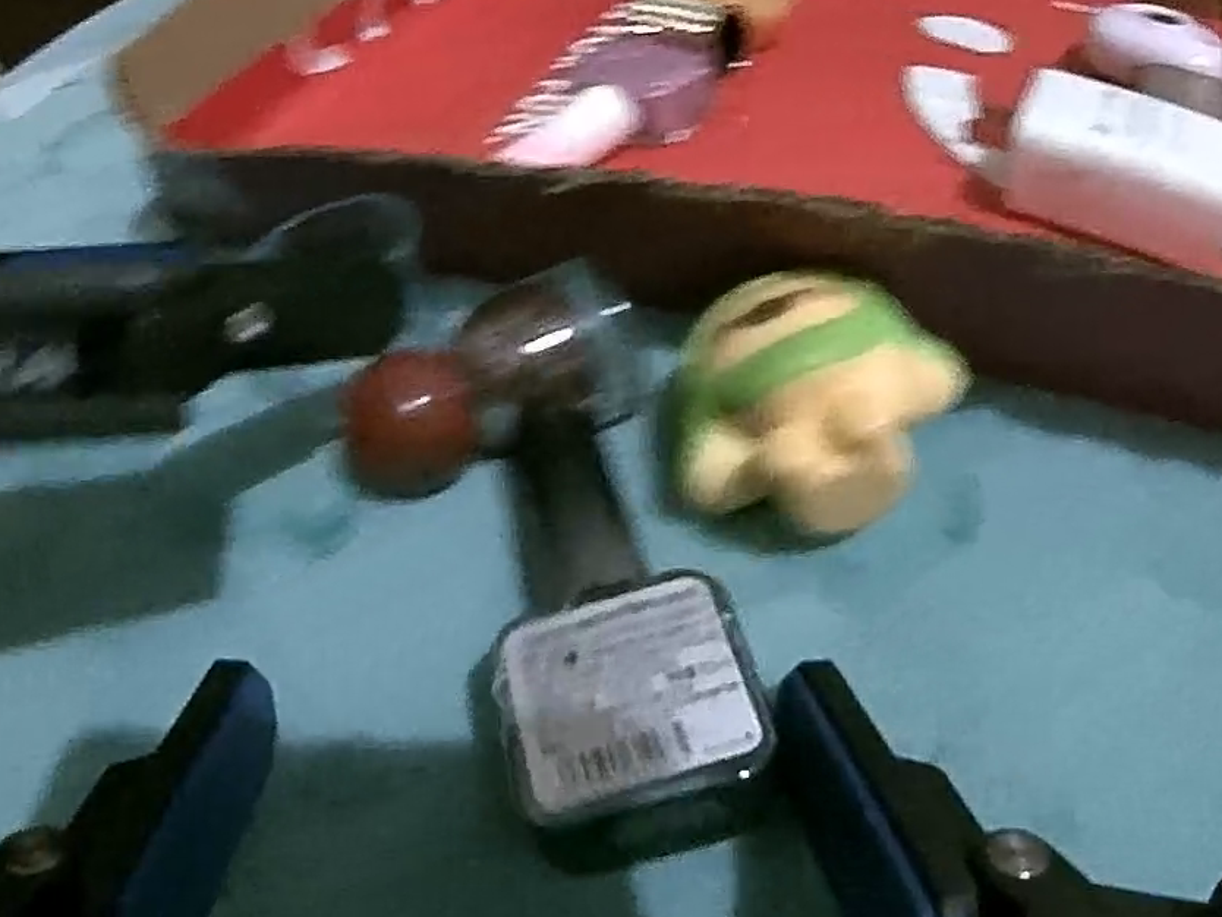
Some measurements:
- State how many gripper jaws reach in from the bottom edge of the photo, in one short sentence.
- There are two gripper jaws.
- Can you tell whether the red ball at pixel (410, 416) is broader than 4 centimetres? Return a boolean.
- False
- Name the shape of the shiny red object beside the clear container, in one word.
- Sphere
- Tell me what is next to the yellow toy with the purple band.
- The toy's band is green, not purple.
